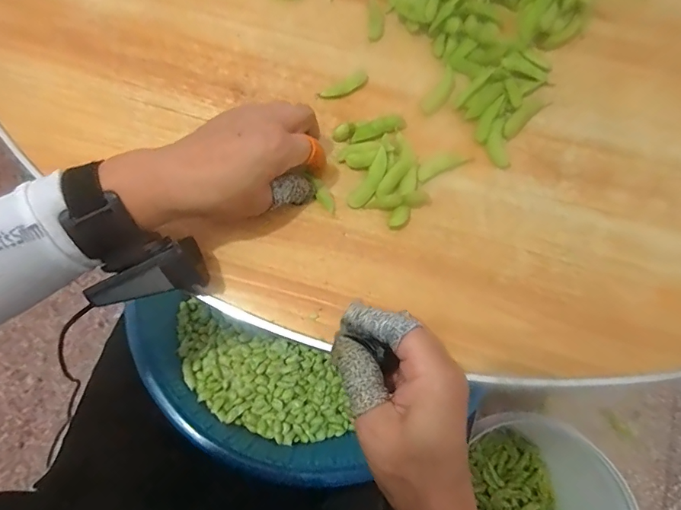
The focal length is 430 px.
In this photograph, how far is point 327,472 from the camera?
0.409 meters

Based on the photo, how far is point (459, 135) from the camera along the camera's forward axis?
0.362 meters

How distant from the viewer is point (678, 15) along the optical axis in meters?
0.406

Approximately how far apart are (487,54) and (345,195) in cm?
18.7

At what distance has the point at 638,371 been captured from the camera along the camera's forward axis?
30.7cm

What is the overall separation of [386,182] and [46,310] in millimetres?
1083

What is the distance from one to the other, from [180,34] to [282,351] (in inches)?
13.71

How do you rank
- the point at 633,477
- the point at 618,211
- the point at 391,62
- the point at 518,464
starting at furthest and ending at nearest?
the point at 633,477, the point at 518,464, the point at 391,62, the point at 618,211

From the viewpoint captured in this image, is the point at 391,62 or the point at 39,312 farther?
the point at 39,312

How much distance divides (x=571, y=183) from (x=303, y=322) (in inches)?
9.80

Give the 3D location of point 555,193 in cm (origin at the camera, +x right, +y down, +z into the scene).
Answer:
(17.7, -5.1, 35.2)

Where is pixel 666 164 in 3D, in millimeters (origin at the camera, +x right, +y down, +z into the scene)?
(274, -77, 360)

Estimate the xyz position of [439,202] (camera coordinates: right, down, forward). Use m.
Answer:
(0.080, -0.043, 0.345)

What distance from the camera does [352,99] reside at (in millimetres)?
373

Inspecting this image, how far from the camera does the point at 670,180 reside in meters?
0.355

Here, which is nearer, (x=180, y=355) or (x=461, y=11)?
(x=461, y=11)

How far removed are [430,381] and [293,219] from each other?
0.171 m

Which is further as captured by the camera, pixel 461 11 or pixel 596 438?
pixel 596 438

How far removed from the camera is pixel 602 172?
359mm

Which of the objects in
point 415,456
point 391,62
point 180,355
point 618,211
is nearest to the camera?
point 415,456

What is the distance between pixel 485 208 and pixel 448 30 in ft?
0.553

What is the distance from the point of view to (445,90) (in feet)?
1.225

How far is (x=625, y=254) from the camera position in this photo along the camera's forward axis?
0.334 metres
